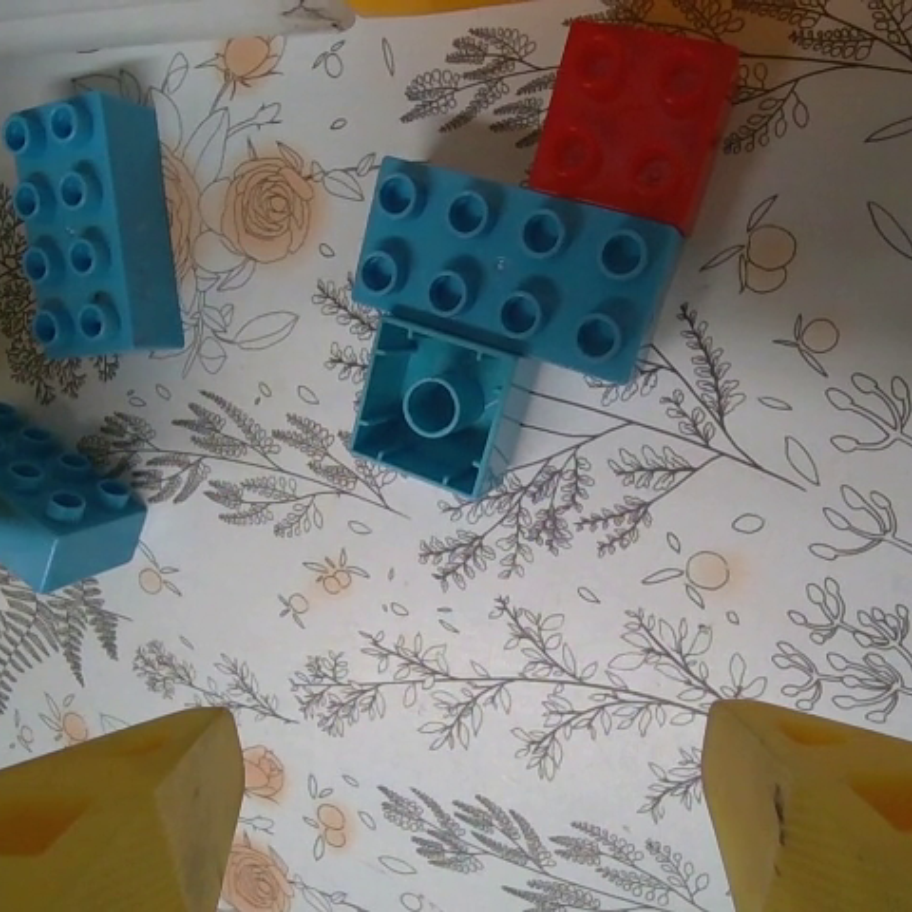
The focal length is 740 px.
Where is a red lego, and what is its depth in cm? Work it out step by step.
Location: (641, 99)
Endpoints: (553, 96), (717, 143)
Size in the image = sqrt((717 - 553)^2 + (143 - 96)^2) = 171 px
Physical size: about 3.2 cm
Depth = focal length * physical size / size in the image = 740 * 3.2 / 171 = 13.8 cm
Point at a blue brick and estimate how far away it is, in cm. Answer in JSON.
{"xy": [59, 523], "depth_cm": 20.0}
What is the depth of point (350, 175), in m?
0.180
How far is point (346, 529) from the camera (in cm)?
19.6
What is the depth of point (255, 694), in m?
0.216
